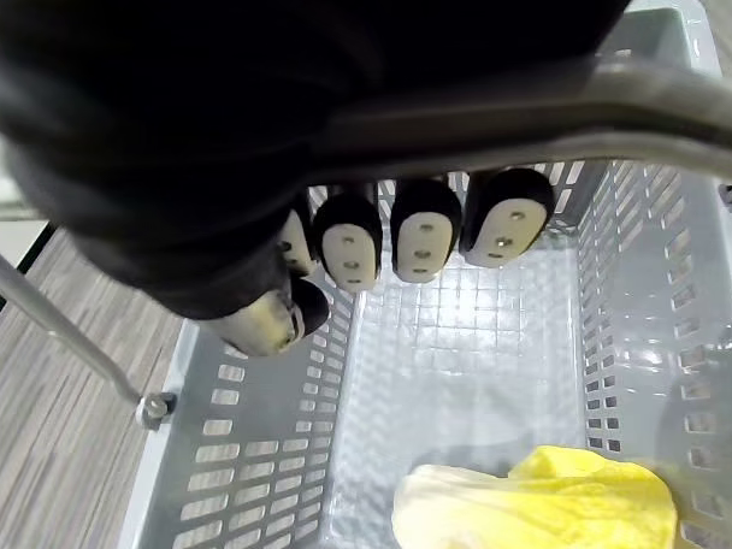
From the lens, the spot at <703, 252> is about 147 mm away.
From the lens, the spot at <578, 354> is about 310 mm away.
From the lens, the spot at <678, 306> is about 163 mm away.
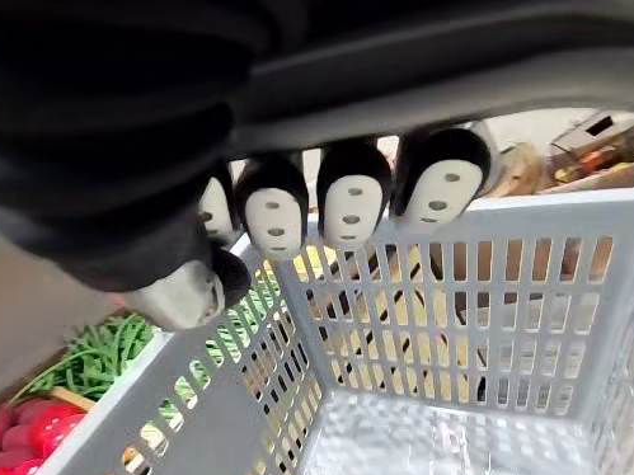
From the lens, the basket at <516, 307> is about 295 mm away.
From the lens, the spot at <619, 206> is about 231 mm away.
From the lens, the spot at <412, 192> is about 94 mm away.
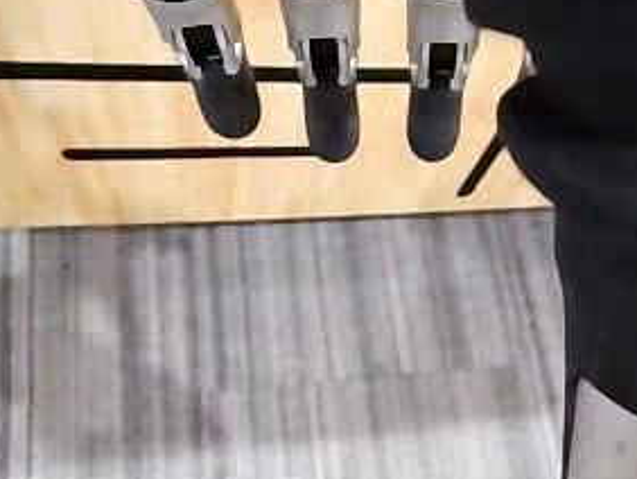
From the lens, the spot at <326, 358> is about 627 mm away.
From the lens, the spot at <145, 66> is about 415 mm away.
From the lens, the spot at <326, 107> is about 183 mm away.
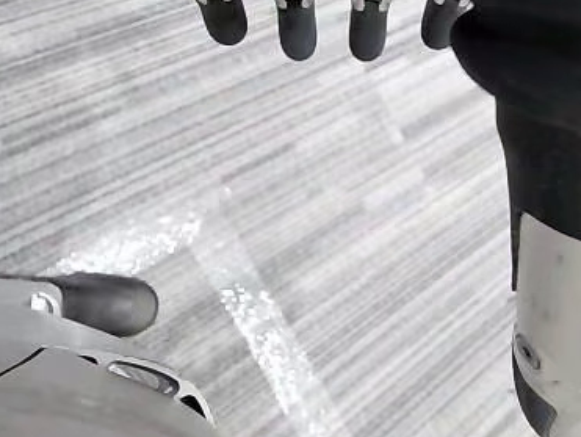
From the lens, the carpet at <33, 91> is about 530 mm away.
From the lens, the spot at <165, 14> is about 567 mm away.
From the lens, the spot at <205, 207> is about 573 mm away.
